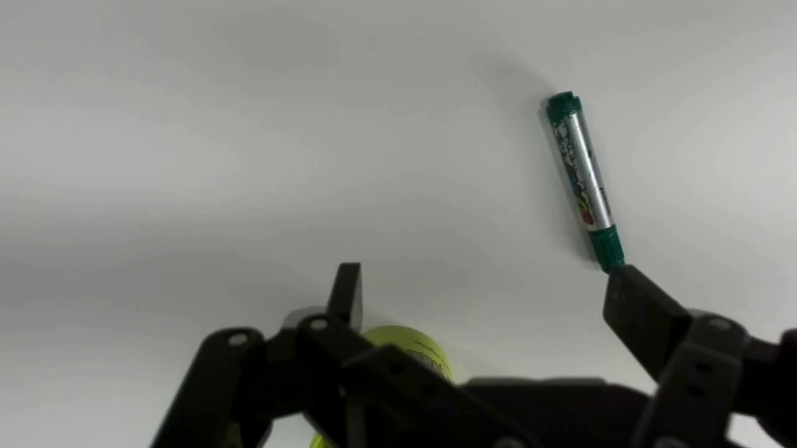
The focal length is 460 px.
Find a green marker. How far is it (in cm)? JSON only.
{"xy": [565, 116], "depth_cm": 27.6}
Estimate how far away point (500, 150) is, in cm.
29.0
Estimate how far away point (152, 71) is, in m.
0.286
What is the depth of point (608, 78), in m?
0.277
